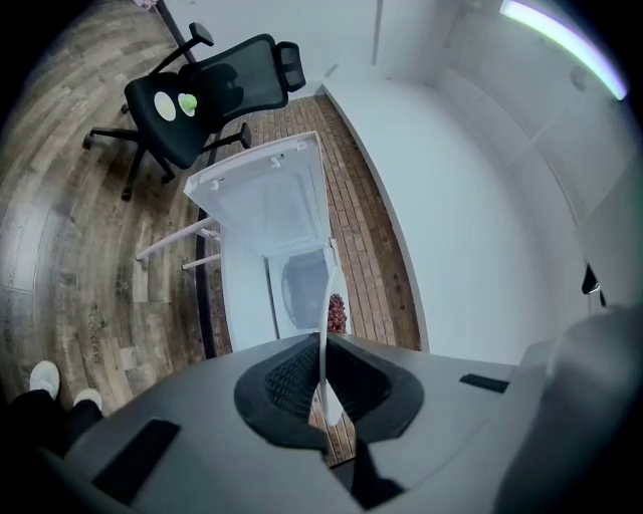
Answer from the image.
Query: Between point (375, 202) and point (376, 348), which is further from where the shot was taken?
Result: Point (375, 202).
Query: I'd like the distance from the camera to point (457, 223).
Result: 0.771 meters.
Query: Where along the depth axis is point (442, 260), counting from the camera?
Result: 0.734 meters.
Query: What's the camera's distance to point (194, 228)?
Result: 0.479 meters.
Query: From where this photo was taken, how far away is point (324, 202)?
Result: 0.310 meters.
Query: If I'm looking through this camera, how far away is point (416, 296)?
Result: 0.761 meters.
